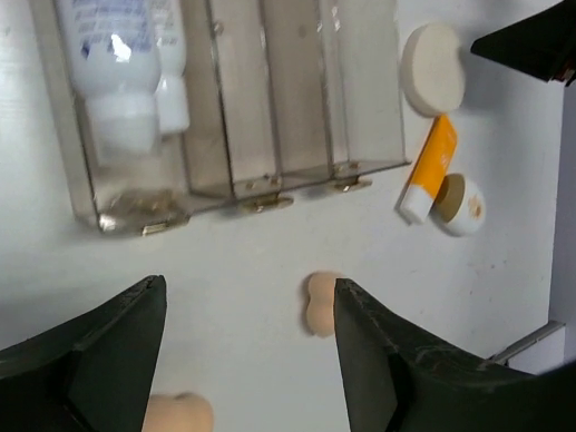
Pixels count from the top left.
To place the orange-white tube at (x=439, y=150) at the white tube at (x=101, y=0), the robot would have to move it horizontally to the left in the image.
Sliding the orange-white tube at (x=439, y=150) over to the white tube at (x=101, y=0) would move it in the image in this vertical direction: up.
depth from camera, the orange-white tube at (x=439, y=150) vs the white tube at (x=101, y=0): farther
